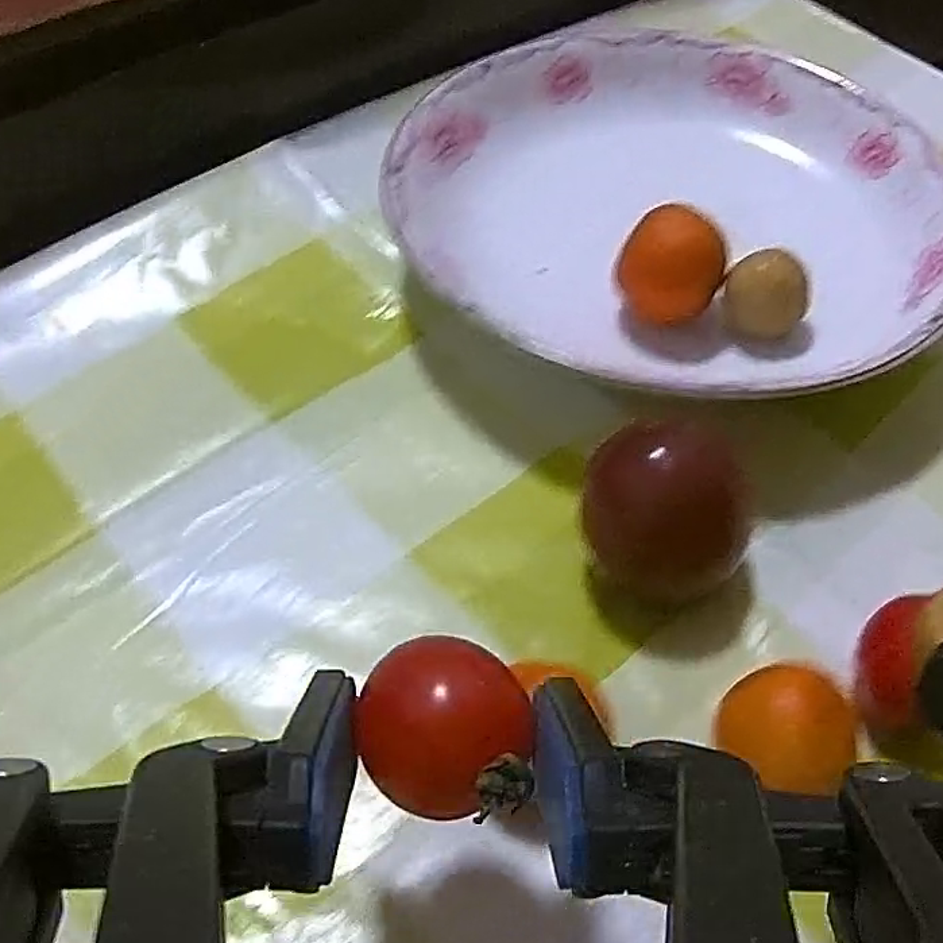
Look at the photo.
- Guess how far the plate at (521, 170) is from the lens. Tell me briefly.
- Estimated at 33.2 centimeters.
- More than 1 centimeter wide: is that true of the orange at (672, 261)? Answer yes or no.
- Yes.
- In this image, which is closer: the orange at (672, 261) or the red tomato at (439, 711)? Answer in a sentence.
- It looks like the red tomato is nearer.
